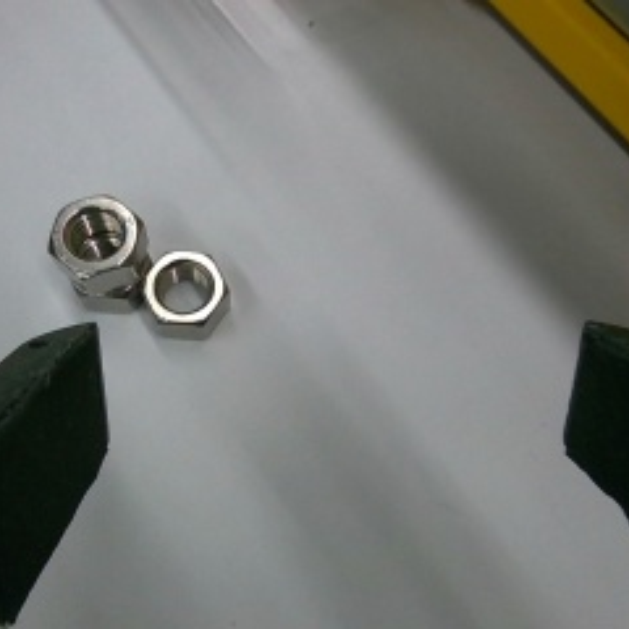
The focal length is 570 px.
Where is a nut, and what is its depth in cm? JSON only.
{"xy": [184, 268], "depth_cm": 15.1}
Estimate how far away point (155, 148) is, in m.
0.173
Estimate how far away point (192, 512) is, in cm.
13.9
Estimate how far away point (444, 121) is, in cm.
18.6
